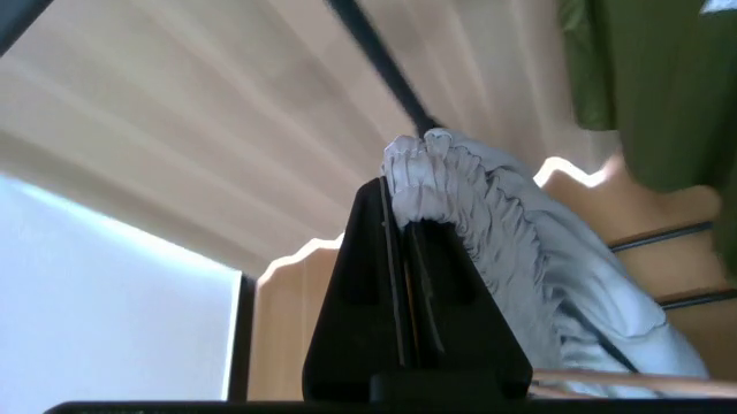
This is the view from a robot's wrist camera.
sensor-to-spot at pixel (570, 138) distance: 986 millimetres
